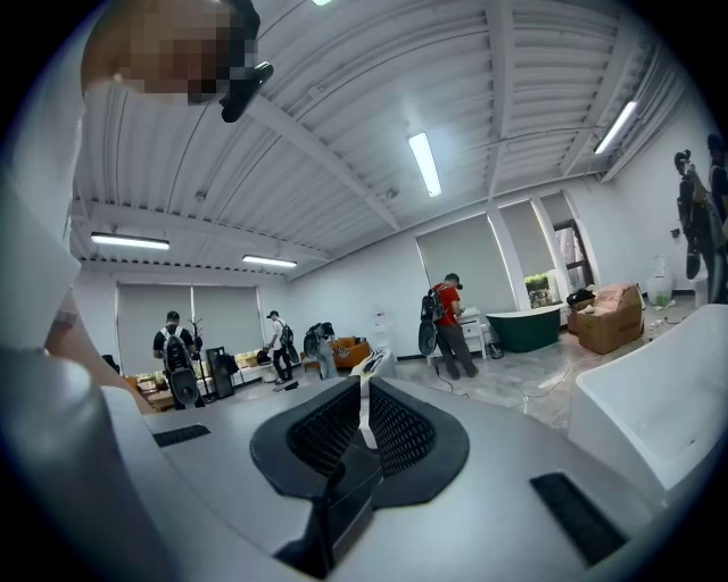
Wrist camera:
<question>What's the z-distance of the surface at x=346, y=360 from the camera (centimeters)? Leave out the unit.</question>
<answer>328.1</answer>
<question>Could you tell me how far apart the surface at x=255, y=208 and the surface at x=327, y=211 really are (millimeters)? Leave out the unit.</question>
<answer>1072</answer>
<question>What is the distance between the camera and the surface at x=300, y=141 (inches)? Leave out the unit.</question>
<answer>45.0</answer>
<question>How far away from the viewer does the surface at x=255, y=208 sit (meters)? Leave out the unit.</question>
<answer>1.978</answer>
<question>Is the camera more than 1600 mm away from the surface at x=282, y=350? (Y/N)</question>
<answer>Y.</answer>
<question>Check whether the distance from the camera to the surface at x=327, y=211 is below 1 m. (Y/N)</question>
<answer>N.</answer>
